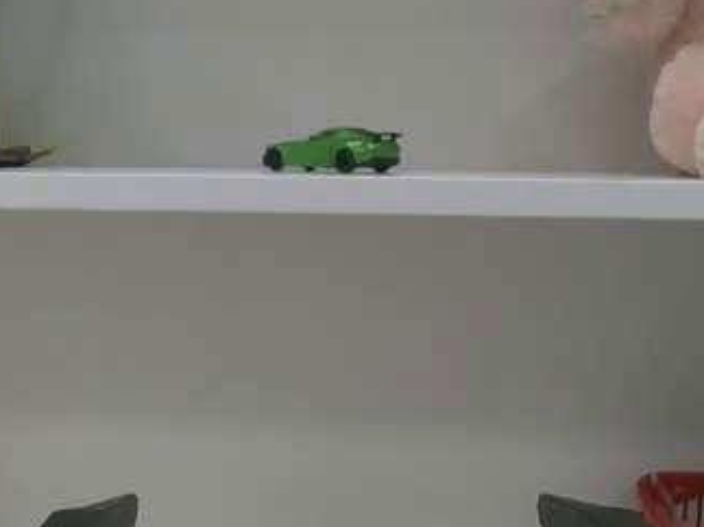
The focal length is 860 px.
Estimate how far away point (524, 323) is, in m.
0.66
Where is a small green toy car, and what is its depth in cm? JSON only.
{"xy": [338, 149], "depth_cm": 46.2}
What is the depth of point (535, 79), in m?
0.62
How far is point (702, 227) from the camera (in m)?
0.64
